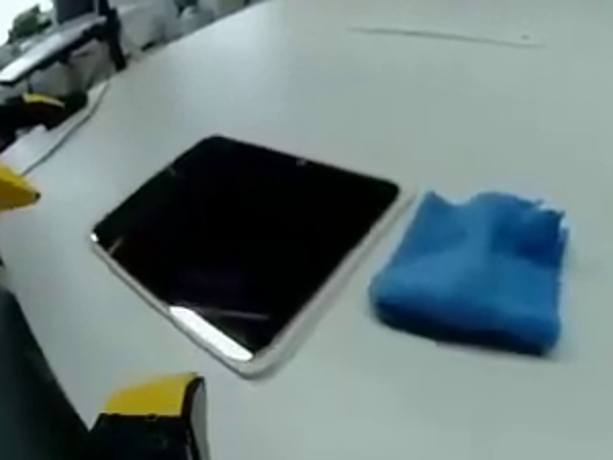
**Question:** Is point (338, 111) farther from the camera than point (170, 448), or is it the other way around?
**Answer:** point (338, 111)

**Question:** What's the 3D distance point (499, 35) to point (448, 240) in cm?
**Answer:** 41.7 centimetres

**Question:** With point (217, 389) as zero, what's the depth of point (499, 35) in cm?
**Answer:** 28.4 centimetres

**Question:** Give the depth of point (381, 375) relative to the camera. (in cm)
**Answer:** 19.4 centimetres

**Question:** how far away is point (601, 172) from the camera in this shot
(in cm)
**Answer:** 24.9 centimetres

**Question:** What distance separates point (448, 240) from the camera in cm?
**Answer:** 22.7 centimetres

